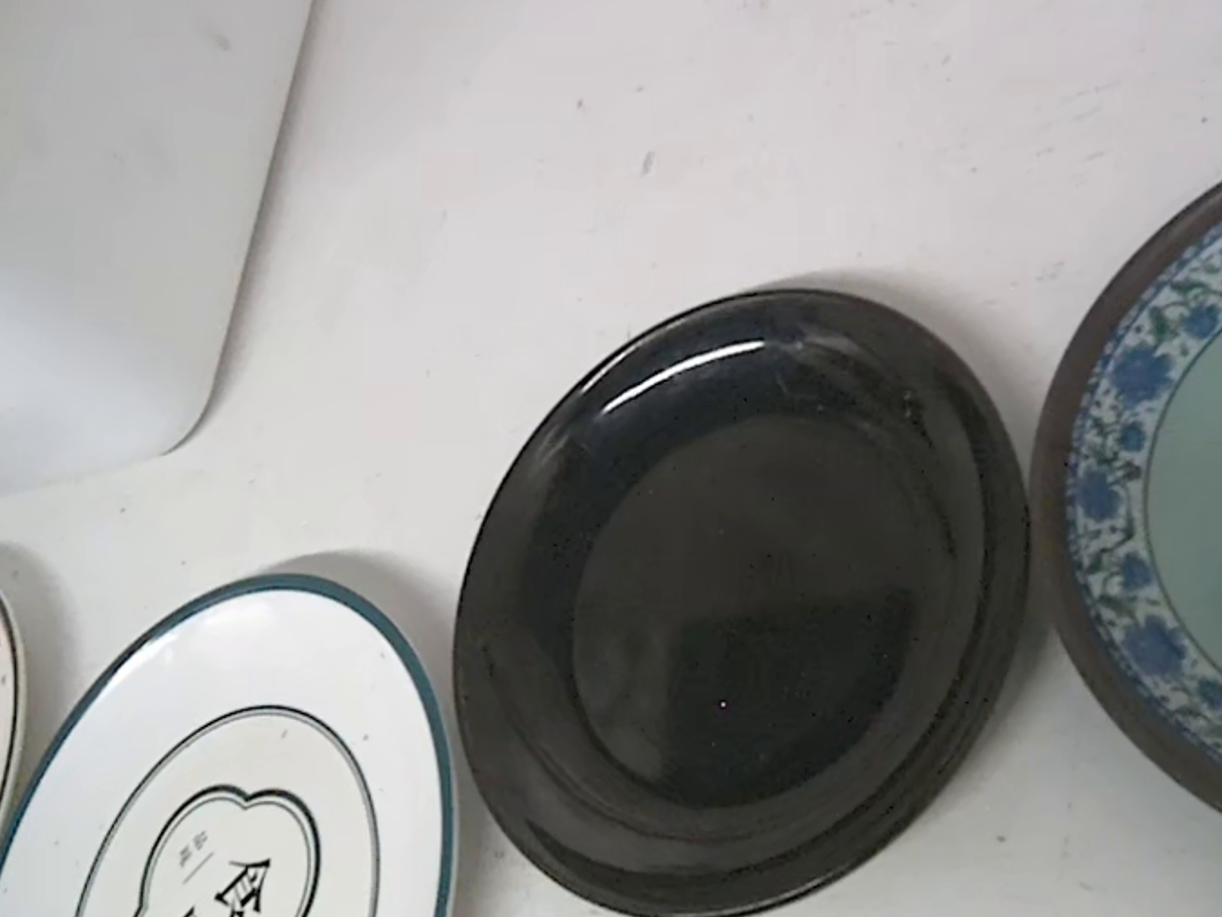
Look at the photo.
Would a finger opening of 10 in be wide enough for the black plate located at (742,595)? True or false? True.
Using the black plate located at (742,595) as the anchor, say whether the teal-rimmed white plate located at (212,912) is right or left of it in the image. Left.
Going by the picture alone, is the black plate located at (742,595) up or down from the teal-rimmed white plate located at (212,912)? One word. Up.
